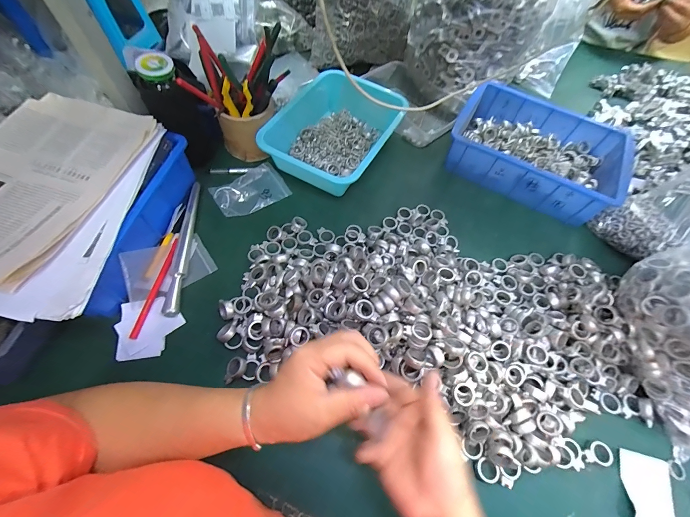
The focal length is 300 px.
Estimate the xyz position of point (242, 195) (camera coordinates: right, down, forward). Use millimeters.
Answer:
(-179, -109, 529)

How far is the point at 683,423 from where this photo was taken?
38.1 cm

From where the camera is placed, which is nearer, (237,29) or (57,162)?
(57,162)

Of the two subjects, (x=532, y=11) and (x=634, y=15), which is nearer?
(x=532, y=11)

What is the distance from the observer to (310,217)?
526mm

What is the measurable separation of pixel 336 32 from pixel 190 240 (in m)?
0.53

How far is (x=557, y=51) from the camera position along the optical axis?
74.8cm

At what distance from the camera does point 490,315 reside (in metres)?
0.43

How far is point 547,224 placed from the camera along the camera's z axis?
567 mm

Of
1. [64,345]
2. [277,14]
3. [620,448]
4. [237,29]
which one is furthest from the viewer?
[277,14]

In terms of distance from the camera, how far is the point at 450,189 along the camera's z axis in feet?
1.95

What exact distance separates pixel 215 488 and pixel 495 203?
23.53 inches

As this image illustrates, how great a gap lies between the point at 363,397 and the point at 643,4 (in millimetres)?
1113

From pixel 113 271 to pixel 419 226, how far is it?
45.9cm

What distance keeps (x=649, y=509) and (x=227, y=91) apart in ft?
2.51

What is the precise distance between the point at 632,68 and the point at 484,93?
18.01 inches

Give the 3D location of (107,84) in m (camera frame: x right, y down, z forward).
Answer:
(-0.346, -0.254, 0.441)

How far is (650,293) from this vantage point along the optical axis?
0.37 meters

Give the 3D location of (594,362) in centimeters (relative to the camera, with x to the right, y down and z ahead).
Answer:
(33.6, 14.0, 40.9)

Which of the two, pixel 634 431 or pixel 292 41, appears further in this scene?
pixel 292 41

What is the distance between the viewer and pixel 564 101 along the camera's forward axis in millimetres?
738

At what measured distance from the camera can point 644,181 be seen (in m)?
0.59

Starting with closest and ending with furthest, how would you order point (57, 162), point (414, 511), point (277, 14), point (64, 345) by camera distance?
1. point (414, 511)
2. point (64, 345)
3. point (57, 162)
4. point (277, 14)
